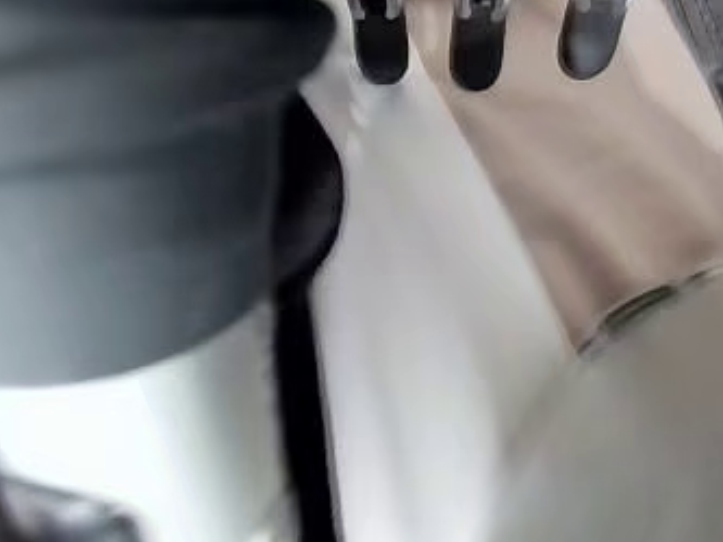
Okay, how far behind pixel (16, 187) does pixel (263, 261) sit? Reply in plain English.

Taking pixel (16, 187) as the reference, pixel (263, 261) is farther away by 0.020 m.

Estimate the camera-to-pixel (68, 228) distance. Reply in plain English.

The z-distance from the camera to pixel (68, 228) is 0.073 m.

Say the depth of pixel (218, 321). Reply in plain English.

From the viewpoint of this photo, pixel (218, 321) is 0.089 m away.

